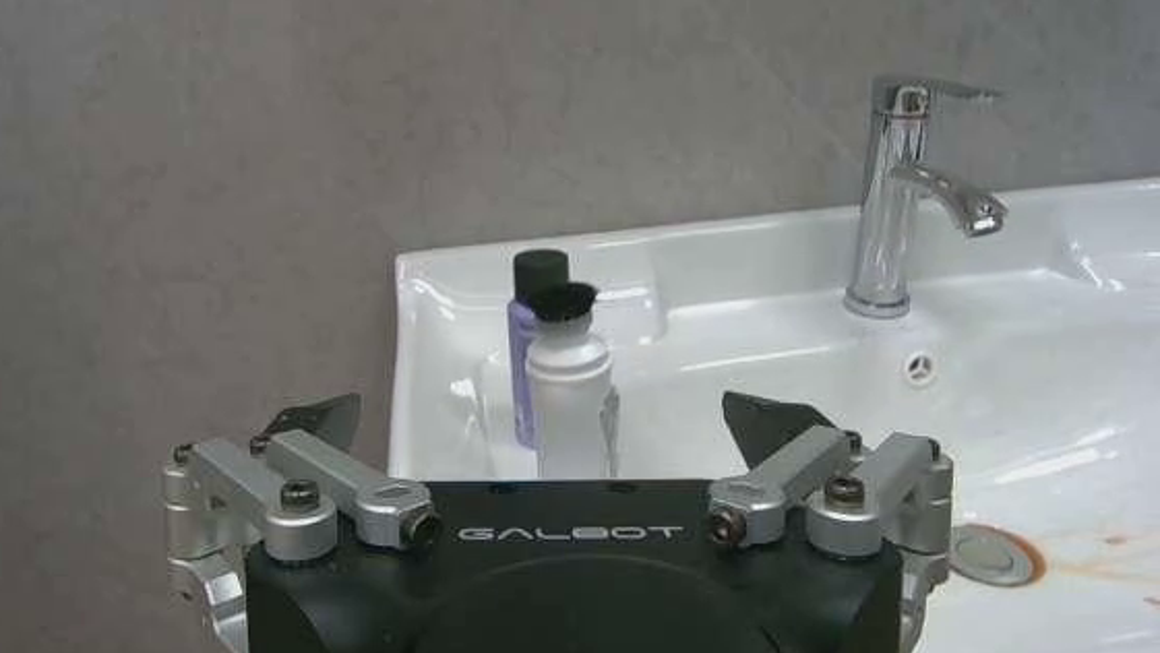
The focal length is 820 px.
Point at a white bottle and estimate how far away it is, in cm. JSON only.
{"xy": [569, 366], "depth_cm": 36.3}
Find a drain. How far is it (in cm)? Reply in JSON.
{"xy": [987, 554], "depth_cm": 58.0}
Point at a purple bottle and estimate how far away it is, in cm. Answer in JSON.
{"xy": [536, 269], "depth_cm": 48.6}
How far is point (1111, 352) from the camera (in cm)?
63.7
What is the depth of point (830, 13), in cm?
67.5
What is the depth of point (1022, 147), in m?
0.730
